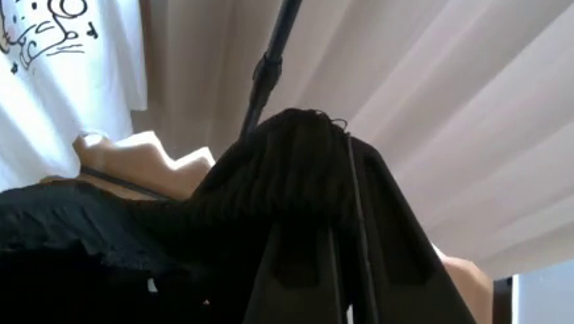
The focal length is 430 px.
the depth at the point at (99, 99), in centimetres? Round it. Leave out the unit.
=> 87
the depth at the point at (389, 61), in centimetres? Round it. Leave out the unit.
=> 77
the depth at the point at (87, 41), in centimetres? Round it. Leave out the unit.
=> 72
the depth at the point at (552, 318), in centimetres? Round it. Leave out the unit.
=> 117
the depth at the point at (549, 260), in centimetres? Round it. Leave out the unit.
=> 122
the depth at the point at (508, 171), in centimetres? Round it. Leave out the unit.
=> 96
